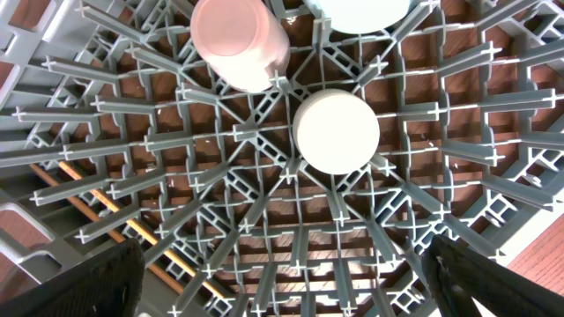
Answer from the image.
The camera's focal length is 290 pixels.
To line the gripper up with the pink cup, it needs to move 26mm left.
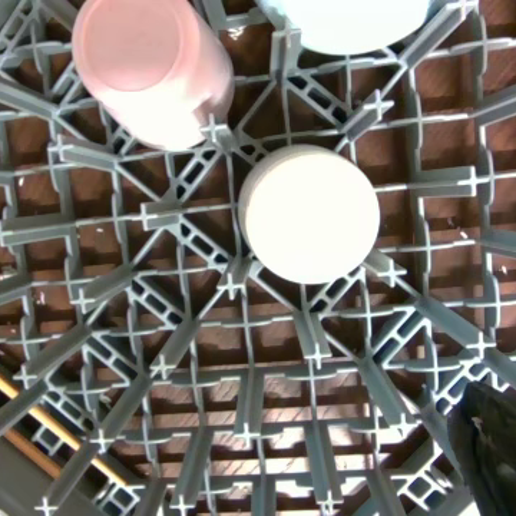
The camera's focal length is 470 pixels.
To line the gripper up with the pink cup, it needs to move 26mm left.
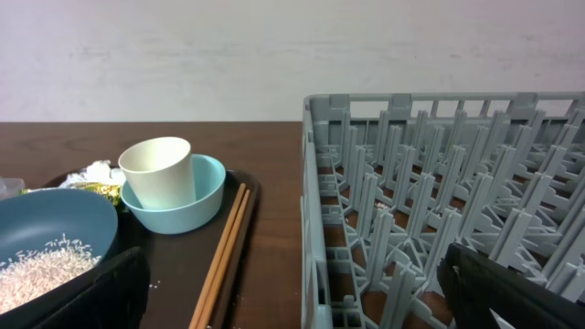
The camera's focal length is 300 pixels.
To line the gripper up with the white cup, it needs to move 158mm left.
